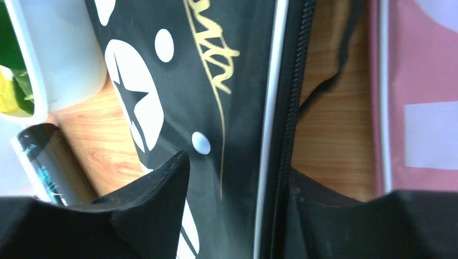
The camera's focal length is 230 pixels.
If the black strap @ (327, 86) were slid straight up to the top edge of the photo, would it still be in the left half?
No.
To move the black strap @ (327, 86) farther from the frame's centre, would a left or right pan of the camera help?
Left.
